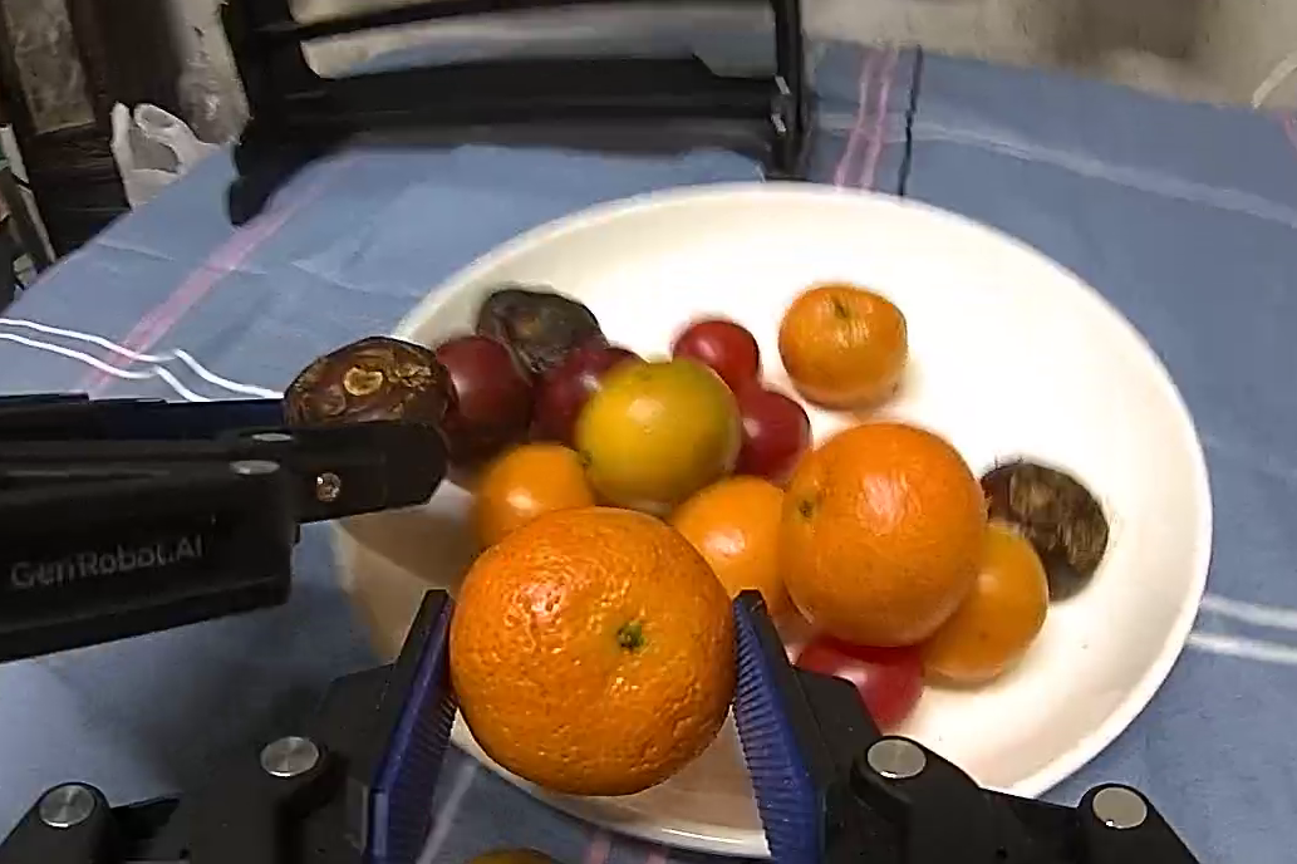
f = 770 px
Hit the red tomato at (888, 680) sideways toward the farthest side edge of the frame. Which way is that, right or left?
Left.

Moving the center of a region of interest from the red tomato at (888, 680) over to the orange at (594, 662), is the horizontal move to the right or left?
Left.

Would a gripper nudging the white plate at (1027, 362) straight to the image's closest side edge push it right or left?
Right.

